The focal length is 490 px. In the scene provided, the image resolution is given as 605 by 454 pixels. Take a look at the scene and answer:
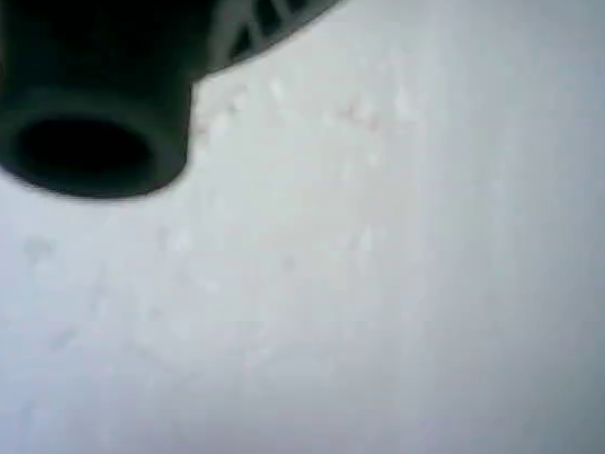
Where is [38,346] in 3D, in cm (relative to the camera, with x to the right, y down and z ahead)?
(-12.1, 5.5, 23.1)

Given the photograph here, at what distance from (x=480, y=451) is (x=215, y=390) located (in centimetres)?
13.4

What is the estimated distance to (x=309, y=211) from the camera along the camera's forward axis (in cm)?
21.3

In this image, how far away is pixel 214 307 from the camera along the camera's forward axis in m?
0.23

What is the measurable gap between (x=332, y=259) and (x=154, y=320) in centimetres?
8.6

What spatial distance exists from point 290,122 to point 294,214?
0.04m

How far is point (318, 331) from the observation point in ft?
0.75

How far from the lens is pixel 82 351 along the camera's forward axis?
9.12 inches

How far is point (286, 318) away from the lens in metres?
0.23

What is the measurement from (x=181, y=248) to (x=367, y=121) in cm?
9.7

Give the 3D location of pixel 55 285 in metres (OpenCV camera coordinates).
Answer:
(-0.110, 0.026, 0.222)

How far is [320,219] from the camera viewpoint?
0.704 ft

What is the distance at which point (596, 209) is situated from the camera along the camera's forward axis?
21.4 centimetres

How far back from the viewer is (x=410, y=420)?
9.57 inches

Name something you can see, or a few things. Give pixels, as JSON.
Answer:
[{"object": "sleeve", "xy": [87, 117]}]
